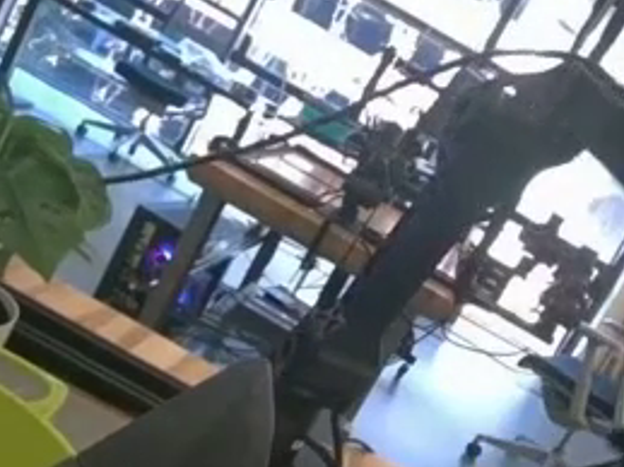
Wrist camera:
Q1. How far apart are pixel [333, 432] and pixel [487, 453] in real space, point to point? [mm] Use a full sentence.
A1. The distance from pixel [333, 432] to pixel [487, 453] is 2481 mm.

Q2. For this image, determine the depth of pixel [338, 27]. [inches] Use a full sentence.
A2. Looking through the camera, pixel [338, 27] is about 157.4 in away.

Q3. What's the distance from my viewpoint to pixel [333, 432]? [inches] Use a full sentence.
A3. Pixel [333, 432] lies at roughly 29.2 in from the camera.

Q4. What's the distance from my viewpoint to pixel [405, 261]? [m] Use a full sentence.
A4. Pixel [405, 261] has a depth from the camera of 0.642 m.

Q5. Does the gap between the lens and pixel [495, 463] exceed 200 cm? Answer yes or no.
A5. yes

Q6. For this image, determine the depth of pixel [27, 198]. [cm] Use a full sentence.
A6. The camera is separated from pixel [27, 198] by 56.9 cm.

